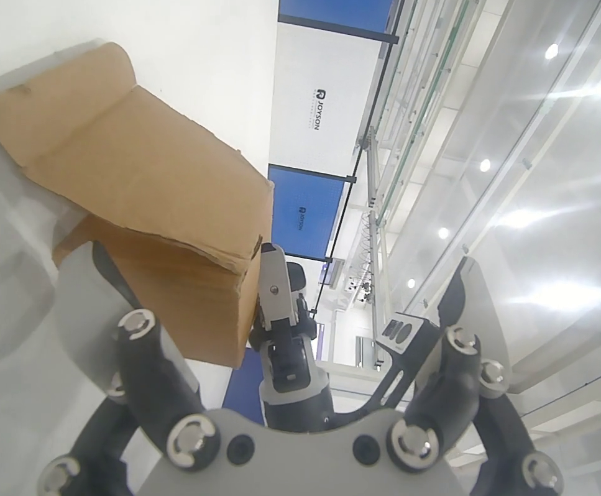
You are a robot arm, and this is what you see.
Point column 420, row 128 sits 217.1 in from the camera.
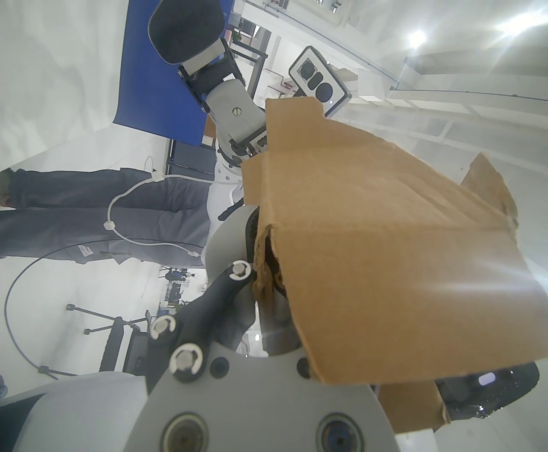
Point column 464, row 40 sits 126.3 in from the camera.
